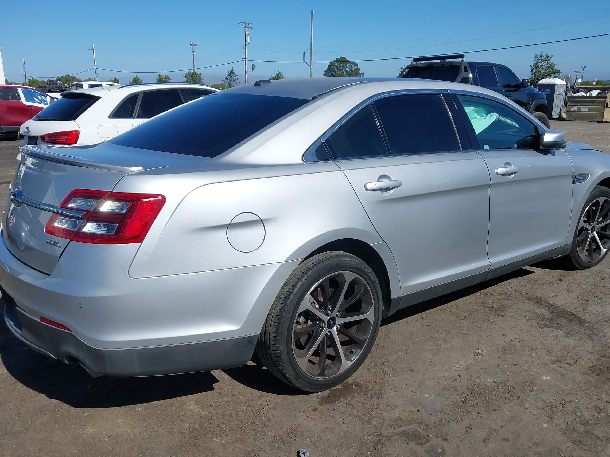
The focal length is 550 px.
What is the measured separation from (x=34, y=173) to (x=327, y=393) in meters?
1.92

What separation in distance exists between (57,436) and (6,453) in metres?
0.22

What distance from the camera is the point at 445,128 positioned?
365 centimetres

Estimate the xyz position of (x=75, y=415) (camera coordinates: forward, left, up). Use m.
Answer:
(2.82, 1.17, -0.96)

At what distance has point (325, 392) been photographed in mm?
3055

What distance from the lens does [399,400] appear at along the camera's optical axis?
116 inches

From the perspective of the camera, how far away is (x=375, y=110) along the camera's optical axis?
3297 millimetres

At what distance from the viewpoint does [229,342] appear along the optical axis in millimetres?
2586

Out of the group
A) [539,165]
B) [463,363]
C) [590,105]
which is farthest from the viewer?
[590,105]

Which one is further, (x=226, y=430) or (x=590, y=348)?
(x=590, y=348)

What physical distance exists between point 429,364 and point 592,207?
250 cm

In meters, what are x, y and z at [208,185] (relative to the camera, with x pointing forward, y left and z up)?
(2.47, 0.44, 0.19)

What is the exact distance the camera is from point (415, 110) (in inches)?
139

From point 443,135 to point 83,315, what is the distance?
246cm

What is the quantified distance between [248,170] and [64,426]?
1555 millimetres

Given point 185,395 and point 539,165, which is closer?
point 185,395

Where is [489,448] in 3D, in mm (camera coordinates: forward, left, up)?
(2546, -864, -1032)

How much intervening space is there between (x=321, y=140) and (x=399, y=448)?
1612 millimetres

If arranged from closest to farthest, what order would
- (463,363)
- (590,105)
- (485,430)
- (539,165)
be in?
(485,430) < (463,363) < (539,165) < (590,105)

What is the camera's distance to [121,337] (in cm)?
239

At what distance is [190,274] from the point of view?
2429mm

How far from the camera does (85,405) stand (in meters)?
2.91
